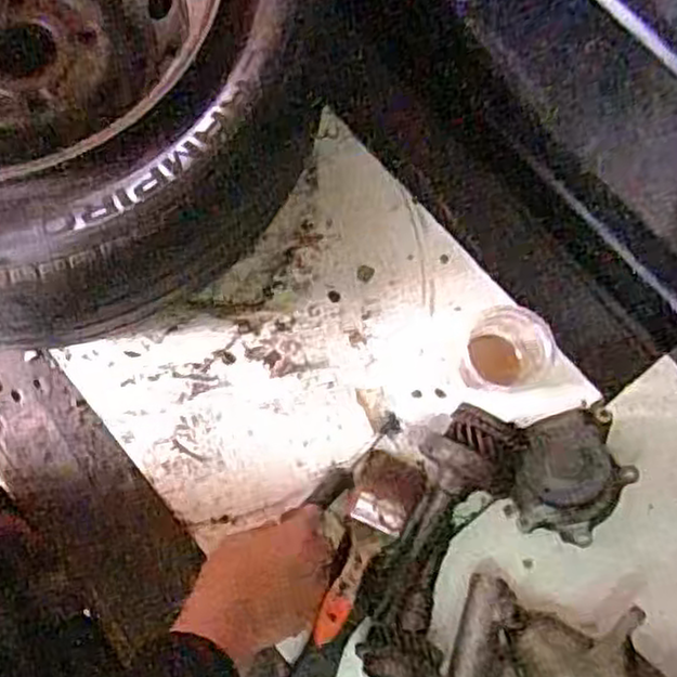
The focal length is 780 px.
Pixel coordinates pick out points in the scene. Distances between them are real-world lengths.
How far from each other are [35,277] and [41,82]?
23.7 cm

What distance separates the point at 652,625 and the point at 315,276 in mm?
408

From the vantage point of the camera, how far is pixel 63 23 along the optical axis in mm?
720

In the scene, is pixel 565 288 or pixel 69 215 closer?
pixel 69 215

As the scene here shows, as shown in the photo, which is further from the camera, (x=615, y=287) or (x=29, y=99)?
(x=615, y=287)

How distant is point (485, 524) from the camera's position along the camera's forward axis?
2.287 feet

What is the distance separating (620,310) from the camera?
2.496ft

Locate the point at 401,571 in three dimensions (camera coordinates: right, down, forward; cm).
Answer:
(5.0, 19.3, 65.3)

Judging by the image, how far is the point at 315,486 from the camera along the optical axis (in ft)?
2.237

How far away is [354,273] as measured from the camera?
29.49 inches

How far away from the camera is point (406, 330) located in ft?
2.424

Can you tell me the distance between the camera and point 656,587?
691mm

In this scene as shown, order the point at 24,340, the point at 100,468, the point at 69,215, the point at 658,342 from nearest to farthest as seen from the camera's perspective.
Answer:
the point at 69,215
the point at 24,340
the point at 100,468
the point at 658,342

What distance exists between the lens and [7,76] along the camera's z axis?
695 millimetres

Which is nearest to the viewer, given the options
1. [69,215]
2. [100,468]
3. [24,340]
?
[69,215]

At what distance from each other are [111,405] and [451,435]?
29.8cm

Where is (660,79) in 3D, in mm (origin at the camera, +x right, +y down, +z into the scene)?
(249, -202, 670)

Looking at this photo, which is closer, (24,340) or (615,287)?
(24,340)

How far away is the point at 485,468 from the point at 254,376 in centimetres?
21.5

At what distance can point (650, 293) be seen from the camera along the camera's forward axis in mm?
748

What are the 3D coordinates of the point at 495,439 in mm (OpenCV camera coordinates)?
(124, 82, 651)

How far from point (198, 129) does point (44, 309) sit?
178 millimetres

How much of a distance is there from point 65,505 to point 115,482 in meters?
0.049
